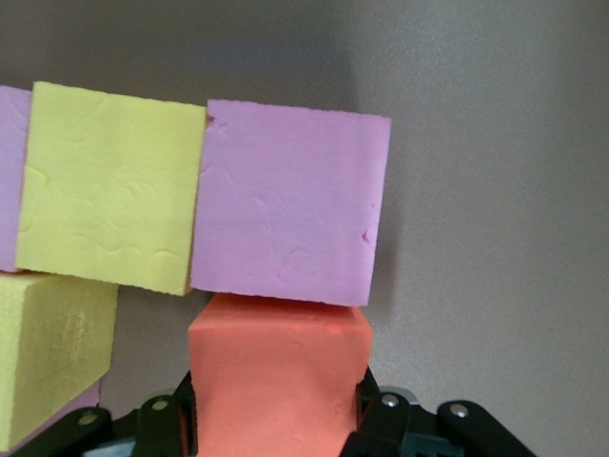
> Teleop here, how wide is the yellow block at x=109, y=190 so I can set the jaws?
5.8 centimetres
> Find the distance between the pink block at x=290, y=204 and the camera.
12.0 centimetres
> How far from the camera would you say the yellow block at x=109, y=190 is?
12.1 centimetres
